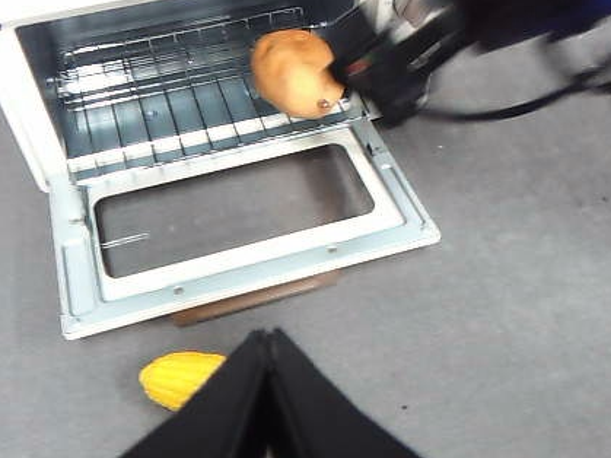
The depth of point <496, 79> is 68 cm.
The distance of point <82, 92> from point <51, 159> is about 11 cm.
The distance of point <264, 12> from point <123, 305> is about 36 cm.
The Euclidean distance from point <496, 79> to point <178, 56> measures 32 cm.
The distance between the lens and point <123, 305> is 47 cm.
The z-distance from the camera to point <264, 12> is 68 cm.
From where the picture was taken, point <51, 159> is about 54 cm away.
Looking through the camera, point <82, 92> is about 62 cm away.
